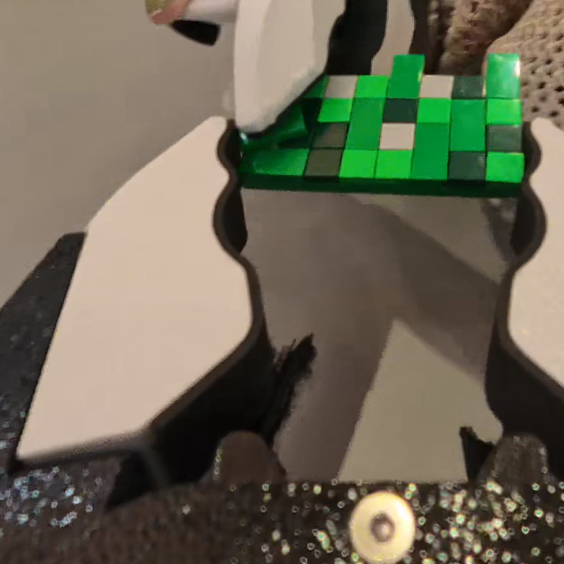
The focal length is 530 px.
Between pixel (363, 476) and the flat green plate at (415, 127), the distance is 118 mm.
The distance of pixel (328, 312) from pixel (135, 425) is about 164 mm.
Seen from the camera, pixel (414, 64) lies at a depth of 126 mm.
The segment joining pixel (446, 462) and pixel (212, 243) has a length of 134 mm.
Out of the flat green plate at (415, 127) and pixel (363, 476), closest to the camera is the flat green plate at (415, 127).
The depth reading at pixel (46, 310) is 85 mm.
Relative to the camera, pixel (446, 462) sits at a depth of 188 mm.
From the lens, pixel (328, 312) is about 231 mm away.
